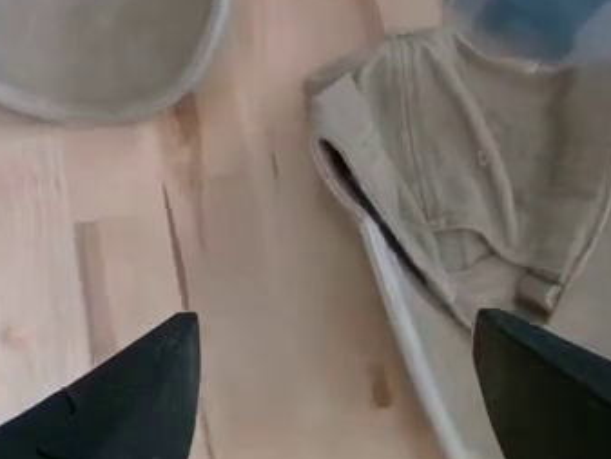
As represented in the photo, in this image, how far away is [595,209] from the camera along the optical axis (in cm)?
28.2

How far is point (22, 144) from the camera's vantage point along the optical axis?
0.284 m

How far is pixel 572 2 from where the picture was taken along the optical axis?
0.906 feet

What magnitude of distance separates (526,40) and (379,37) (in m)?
0.079

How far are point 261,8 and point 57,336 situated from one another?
0.202 meters

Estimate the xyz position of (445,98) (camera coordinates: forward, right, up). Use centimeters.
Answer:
(30.3, 7.1, 6.7)

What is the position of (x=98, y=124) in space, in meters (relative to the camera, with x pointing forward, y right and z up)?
(0.293, -0.103, 0.052)

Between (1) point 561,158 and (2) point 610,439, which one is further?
(1) point 561,158

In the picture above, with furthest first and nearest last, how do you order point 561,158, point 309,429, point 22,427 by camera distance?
1. point 561,158
2. point 309,429
3. point 22,427

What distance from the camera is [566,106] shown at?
1.020ft

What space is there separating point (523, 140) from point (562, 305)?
90mm

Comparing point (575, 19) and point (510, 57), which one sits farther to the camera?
point (510, 57)

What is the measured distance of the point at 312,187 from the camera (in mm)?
301

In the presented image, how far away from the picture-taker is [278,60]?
318 mm

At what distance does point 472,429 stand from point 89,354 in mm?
177

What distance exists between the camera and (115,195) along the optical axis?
0.284 metres

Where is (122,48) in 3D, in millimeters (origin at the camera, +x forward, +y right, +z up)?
(295, -92, 91)

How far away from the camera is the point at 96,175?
0.937 feet

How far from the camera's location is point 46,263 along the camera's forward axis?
0.270 meters

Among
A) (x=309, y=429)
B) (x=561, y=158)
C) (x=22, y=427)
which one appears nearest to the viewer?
(x=22, y=427)

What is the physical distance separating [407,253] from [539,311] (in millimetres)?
80

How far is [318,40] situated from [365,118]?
82 millimetres

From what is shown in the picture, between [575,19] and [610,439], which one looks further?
[575,19]
